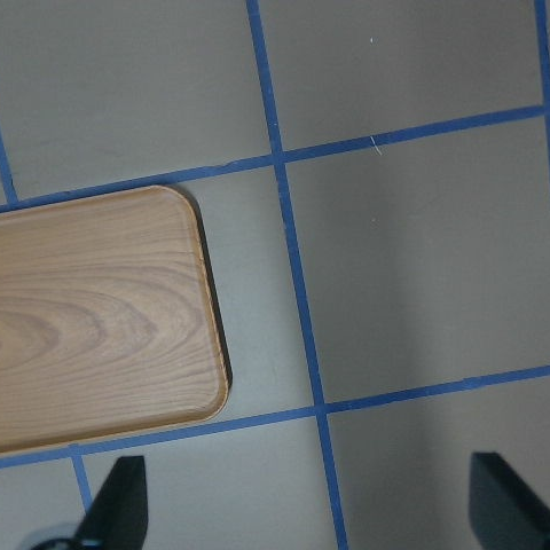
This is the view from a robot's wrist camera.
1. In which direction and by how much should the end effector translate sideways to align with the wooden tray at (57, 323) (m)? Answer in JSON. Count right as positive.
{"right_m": -0.204}
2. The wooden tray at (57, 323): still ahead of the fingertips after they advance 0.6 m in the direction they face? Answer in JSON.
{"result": false}
